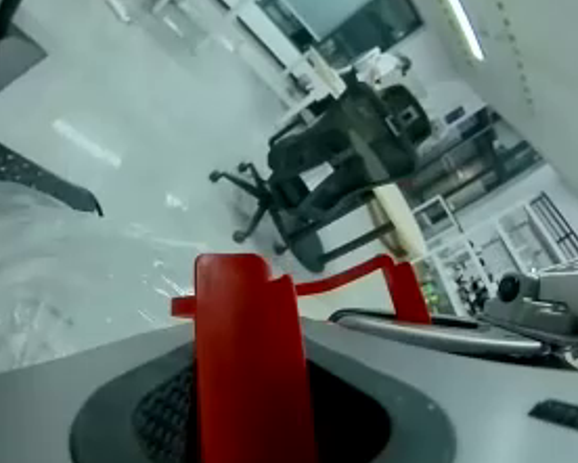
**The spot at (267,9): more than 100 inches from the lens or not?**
yes

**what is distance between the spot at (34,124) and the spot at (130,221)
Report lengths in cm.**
about 55.4 centimetres

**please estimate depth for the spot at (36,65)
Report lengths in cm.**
about 99.5 centimetres

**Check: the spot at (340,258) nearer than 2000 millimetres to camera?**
no

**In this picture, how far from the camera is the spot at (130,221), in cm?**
about 119.4 centimetres

